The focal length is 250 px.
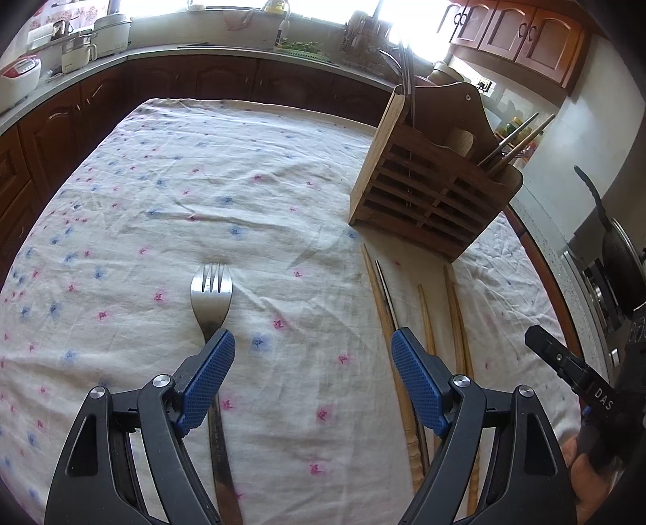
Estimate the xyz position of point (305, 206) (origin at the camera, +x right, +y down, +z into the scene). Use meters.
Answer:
(-0.005, -0.059, 0.248)

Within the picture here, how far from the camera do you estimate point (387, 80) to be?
1.147m

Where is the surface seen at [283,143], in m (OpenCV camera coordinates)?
(-0.038, -0.171, 0.322)

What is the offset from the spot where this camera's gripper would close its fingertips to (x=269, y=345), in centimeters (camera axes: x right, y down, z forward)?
(-2.6, 1.7, 2.4)

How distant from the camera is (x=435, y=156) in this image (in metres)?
0.178

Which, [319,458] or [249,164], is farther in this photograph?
[249,164]

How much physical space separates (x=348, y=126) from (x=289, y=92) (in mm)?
788

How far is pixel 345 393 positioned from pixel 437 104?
0.269 meters

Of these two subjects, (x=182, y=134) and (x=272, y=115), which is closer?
(x=182, y=134)

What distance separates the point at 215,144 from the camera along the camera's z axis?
0.916ft

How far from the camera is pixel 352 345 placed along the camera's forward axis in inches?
6.70

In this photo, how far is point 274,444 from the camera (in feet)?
0.383

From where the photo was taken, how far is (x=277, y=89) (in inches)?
37.12

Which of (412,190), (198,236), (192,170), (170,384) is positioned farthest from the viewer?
(192,170)

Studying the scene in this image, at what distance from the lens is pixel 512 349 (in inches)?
8.30

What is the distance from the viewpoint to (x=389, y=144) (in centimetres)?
18.1

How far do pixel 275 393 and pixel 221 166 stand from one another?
0.772 feet

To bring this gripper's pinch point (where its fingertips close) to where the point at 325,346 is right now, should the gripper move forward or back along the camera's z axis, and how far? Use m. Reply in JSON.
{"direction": "forward", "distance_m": 0.034}

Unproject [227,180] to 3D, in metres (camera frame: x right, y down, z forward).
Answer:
(-0.087, -0.089, 0.241)

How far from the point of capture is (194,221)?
0.647 ft

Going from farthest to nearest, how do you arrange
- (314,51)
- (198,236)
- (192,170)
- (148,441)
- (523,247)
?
(314,51)
(523,247)
(192,170)
(198,236)
(148,441)

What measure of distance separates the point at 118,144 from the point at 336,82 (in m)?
1.038

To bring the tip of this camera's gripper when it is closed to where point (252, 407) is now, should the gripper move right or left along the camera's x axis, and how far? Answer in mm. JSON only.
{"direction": "left", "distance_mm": 34}

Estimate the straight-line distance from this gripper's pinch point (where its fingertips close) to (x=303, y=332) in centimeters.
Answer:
3.8

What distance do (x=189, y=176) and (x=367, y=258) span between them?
20.0 centimetres

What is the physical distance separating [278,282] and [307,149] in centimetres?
22.8

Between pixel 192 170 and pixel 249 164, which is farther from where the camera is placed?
pixel 249 164
